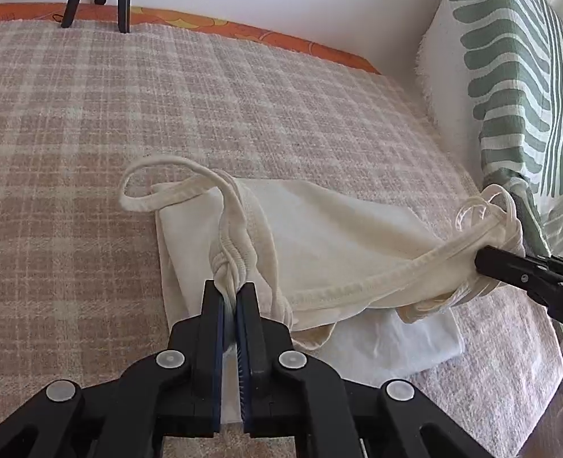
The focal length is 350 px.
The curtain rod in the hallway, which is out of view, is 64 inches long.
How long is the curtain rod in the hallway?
The curtain rod in the hallway is 64 inches long.
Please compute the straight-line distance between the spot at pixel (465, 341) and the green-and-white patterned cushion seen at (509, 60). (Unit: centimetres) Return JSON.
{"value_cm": 46.2}
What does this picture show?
Black robot grippers are handling a cream-coloured cloth on a brownish checked surface, with a green-and-white patterned fabric item at the upper right.
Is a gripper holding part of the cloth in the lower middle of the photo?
Yes, a gripper is pinching part of the cloth there.
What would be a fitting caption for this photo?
Robot grippers at work on a piece of fabric.
